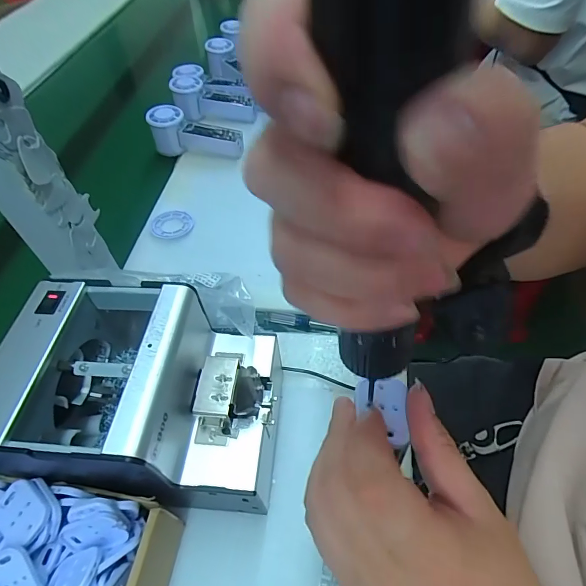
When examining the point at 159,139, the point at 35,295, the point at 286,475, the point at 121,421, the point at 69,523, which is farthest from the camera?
the point at 159,139

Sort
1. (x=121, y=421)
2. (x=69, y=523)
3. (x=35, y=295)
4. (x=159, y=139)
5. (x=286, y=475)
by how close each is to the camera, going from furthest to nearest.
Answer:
(x=159, y=139) > (x=286, y=475) > (x=35, y=295) > (x=69, y=523) > (x=121, y=421)

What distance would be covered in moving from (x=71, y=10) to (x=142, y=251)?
4.557 feet

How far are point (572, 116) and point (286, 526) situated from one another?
0.853m

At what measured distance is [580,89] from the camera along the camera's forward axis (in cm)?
70.6

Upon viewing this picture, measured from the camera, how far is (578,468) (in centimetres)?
26.4

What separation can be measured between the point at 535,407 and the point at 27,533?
42.7cm

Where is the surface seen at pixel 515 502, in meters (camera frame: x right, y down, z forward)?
(0.201, 0.189, 0.356)

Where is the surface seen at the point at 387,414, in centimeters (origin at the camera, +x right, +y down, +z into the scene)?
(5.2, 6.6, 21.4)

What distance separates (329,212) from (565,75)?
817mm

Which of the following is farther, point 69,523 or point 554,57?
point 554,57

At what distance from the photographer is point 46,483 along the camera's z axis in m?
0.263

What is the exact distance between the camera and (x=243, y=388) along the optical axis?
300mm

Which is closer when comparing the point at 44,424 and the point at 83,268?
the point at 44,424

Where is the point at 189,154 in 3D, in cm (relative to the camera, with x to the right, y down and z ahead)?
(-17.0, -22.8, 64.7)

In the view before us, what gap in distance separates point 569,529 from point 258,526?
0.716ft

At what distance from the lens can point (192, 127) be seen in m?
0.630

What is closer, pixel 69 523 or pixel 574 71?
pixel 69 523

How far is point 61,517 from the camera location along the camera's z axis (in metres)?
0.252

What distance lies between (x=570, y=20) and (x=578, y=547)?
2.243ft

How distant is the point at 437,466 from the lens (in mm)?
189

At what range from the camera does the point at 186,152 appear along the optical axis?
0.647 m

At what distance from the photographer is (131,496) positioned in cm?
26.5
